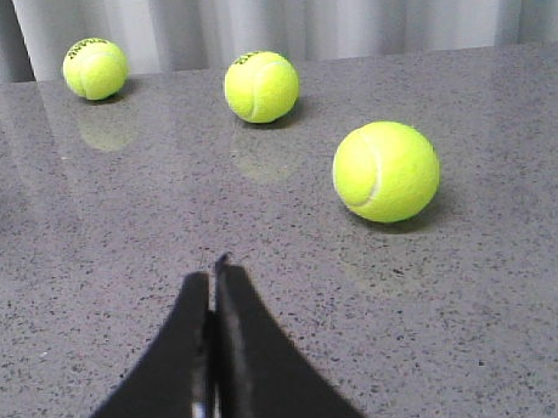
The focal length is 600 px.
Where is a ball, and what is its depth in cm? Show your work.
Position in the image: (385, 163)
Endpoints: (333, 172), (439, 172)
Size in pixels = 439 − 333 = 106 px
True size ≈ 6.5 cm
Depth = focal length × true size ÷ size in pixels = 600 × 6.5 ÷ 106 = 36.8 cm
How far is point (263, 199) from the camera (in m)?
0.444
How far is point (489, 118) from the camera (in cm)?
50.2
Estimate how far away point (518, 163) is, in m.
0.440
